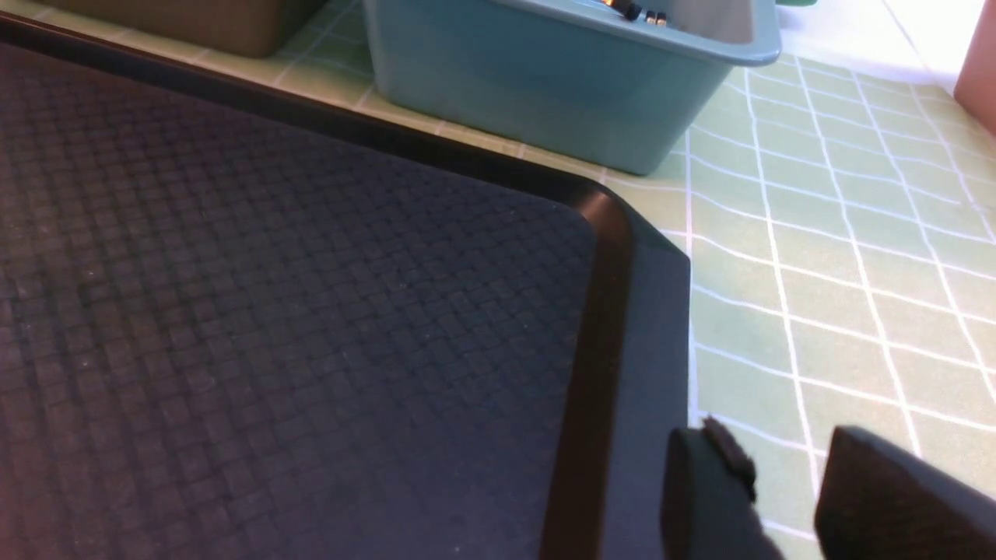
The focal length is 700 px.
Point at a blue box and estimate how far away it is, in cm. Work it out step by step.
Location: (545, 86)
Opposite edges: (376, 87), (717, 87)
Size in the image = 717 - 376 = 341 px
Physical size ≈ 19.0 cm
Depth = focal length × physical size / size in the image = 700 × 19.0 / 341 = 39.0 cm
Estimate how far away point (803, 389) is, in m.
0.313
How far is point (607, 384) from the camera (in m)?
0.267
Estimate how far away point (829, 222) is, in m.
0.415
